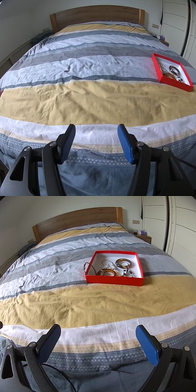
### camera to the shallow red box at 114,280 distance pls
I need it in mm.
312

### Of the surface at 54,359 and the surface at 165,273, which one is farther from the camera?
surface at 165,273

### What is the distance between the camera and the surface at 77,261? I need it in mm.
470

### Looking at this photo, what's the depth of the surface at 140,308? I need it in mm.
237

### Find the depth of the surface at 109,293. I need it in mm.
289

